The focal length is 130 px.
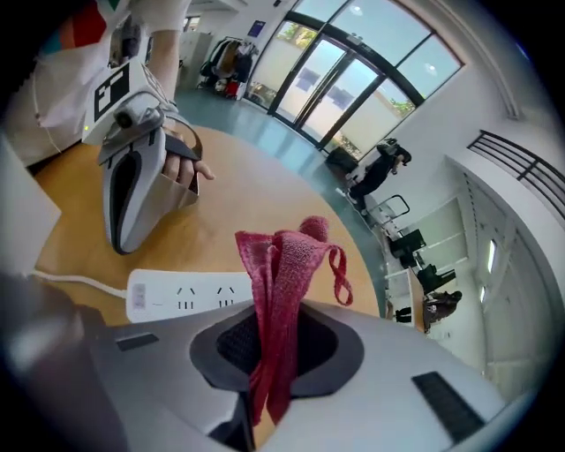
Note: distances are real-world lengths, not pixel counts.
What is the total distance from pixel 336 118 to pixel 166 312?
3834 mm

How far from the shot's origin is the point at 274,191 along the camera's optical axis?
1.074 ft

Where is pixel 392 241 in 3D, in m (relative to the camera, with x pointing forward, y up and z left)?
(3.420, -0.335, -3.456)

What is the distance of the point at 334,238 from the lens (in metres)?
0.35

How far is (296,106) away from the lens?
2.58 meters

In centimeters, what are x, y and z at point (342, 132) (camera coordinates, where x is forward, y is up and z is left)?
(258.7, 231.1, -145.7)

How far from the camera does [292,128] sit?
117.83 inches

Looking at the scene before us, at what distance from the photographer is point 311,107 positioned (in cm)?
244.7

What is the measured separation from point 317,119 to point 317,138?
46.6 cm

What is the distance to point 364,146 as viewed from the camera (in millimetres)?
2521

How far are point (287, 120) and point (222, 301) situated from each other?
13.156 feet

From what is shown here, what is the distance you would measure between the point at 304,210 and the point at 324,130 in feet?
11.75

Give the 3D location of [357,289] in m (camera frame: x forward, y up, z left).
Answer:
(0.305, -0.153, -0.200)

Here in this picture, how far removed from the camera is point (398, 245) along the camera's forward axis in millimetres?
3193

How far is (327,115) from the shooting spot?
245.7 cm

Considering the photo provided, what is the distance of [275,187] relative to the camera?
0.33 m
